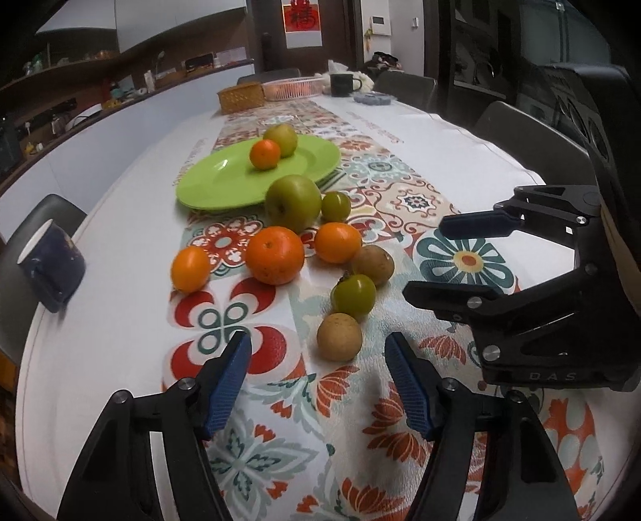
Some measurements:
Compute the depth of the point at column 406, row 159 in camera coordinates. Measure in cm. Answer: Around 31.5 cm.
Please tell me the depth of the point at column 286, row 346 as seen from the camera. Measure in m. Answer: Around 0.146 m.
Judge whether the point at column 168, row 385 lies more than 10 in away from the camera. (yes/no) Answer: No.
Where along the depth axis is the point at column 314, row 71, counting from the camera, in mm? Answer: Around 1736 mm.
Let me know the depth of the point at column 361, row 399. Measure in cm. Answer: Around 12.1 cm.
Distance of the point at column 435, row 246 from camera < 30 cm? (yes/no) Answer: Yes.
